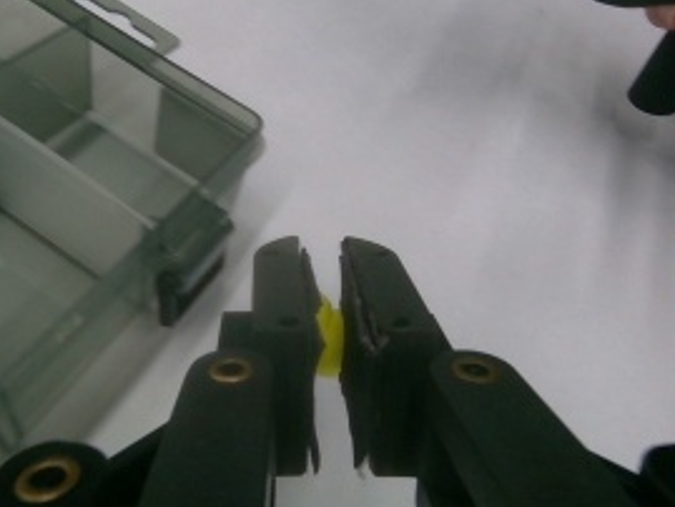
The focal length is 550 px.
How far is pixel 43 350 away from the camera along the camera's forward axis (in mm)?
99

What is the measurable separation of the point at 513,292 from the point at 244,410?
166 millimetres

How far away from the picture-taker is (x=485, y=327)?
19.5cm

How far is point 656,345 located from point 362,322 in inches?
7.04

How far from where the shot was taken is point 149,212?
173 mm

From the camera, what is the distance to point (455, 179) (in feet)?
0.764

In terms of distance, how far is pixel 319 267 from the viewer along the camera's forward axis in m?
0.185

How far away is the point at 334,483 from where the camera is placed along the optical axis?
0.147 meters

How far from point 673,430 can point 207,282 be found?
6.53 inches

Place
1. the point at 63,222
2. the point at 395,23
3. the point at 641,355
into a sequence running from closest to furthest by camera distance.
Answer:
the point at 63,222 < the point at 641,355 < the point at 395,23

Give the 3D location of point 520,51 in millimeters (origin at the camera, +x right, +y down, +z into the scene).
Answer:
(98, -110, 310)

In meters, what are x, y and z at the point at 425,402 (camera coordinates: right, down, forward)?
(0.011, 0.020, 0.075)

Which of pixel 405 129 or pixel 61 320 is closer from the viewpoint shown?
pixel 61 320

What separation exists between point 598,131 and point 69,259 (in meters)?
0.257

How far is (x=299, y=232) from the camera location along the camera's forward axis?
0.190m

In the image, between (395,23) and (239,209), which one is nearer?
(239,209)

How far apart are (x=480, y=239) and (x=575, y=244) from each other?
45 mm

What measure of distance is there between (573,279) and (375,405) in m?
0.171

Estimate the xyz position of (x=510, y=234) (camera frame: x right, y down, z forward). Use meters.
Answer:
(0.067, -0.008, 0.226)

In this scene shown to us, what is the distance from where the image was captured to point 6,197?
5.74 inches

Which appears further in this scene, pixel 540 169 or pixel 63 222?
pixel 540 169

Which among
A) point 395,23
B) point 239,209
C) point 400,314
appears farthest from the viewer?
point 395,23

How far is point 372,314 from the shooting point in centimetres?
8.1
